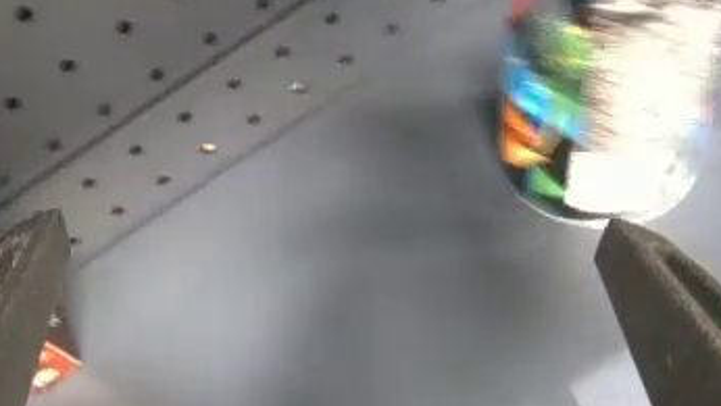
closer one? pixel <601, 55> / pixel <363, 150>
Pixel <601, 55>

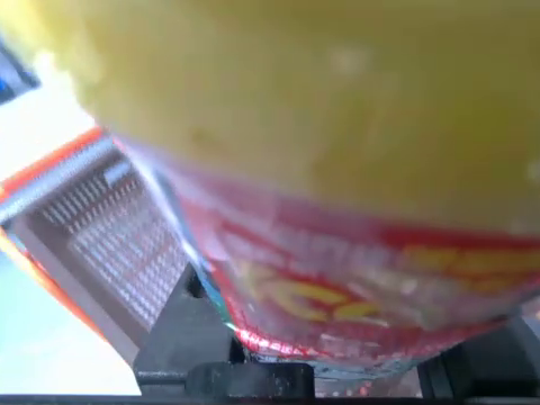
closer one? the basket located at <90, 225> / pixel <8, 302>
The basket located at <90, 225>

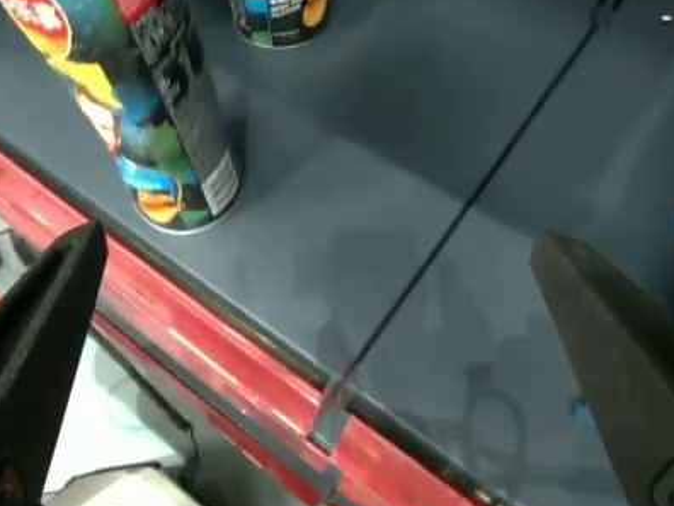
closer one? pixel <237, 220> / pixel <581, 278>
Pixel <581, 278>

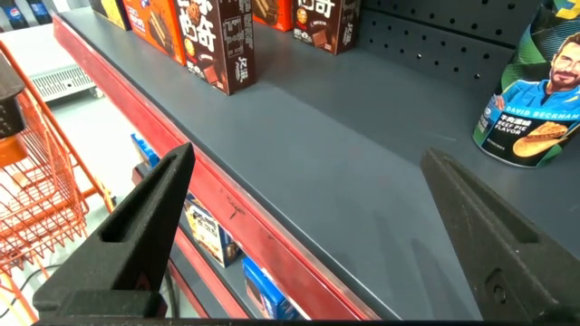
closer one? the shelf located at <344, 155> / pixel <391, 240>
Pixel <391, 240>

